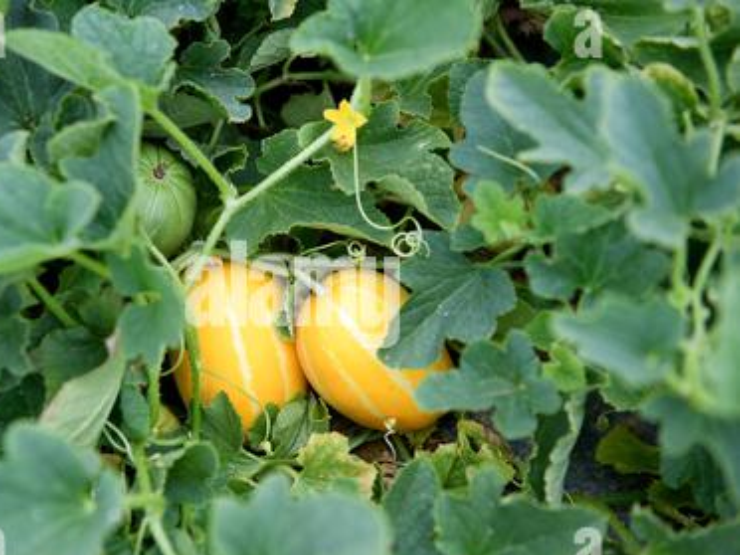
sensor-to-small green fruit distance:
1.64 m
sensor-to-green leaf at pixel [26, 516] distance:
1.26 m
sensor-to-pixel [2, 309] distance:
1.42 m
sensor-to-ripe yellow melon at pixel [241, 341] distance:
1.66 m
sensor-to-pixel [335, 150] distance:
1.61 m
